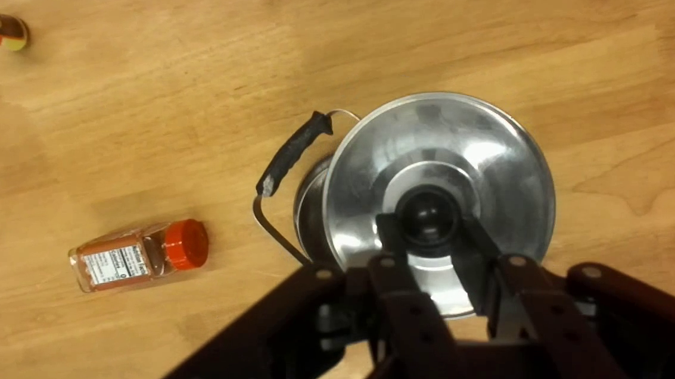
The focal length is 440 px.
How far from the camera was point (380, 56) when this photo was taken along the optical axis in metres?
0.352

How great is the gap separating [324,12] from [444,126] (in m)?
0.219

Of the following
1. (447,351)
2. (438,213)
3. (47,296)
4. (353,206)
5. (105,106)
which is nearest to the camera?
(447,351)

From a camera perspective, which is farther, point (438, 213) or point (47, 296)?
point (47, 296)

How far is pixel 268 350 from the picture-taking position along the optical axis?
0.091 meters

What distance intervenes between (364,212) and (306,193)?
5.72 inches

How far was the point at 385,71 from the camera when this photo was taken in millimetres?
354

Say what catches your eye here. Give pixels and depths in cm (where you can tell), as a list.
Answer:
- kettle (314,216)
- round silver disc (507,172): 16.8 cm

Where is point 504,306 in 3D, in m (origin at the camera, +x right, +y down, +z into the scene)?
(0.048, 0.033, 0.123)

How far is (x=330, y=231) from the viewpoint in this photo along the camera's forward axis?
0.630 feet

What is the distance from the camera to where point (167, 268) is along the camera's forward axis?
37.7 cm

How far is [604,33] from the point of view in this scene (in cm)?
32.6

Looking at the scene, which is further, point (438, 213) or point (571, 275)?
point (438, 213)

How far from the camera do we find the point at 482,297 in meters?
0.143

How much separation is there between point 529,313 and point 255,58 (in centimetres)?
32.2

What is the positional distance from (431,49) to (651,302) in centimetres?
27.8

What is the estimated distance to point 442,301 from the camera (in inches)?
7.04

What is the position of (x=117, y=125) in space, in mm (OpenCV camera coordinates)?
(-194, -57, 395)
